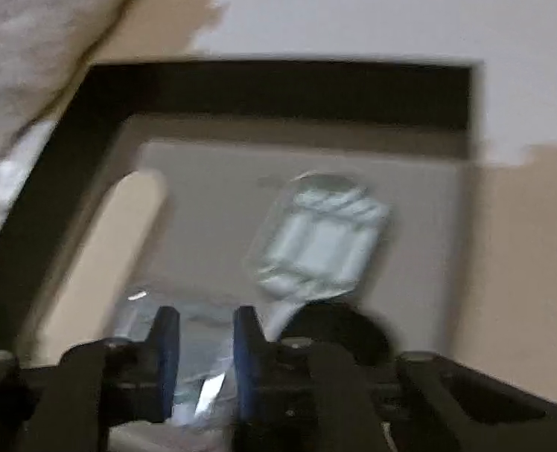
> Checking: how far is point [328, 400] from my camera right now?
79 millimeters
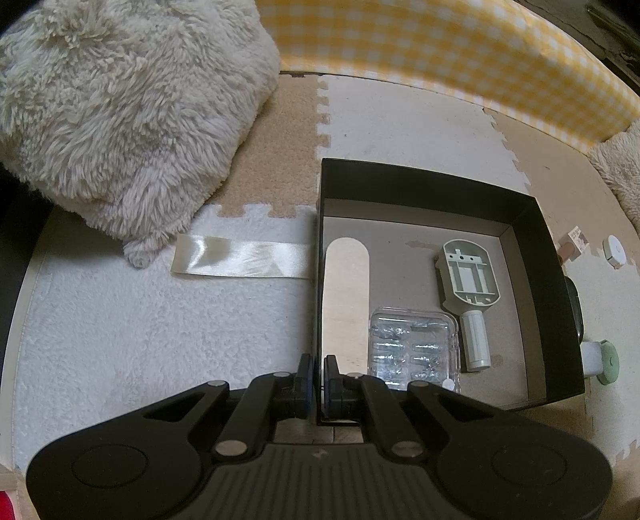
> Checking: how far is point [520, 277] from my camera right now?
235 millimeters
